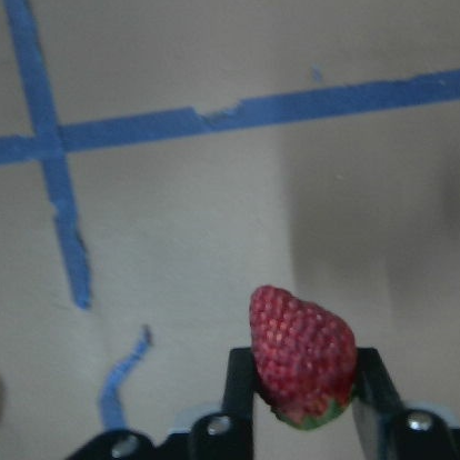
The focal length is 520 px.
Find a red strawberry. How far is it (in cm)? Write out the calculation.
Pixel: (303, 348)
Edges: (303, 301), (303, 429)
Apparent size = 429 - 301 = 128 px
Actual size ≈ 3.4 cm
Depth = focal length * actual size / apparent size = 520 * 3.4 / 128 = 13.8 cm
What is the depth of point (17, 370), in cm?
20.2
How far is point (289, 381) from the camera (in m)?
0.135
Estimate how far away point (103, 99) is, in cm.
17.7
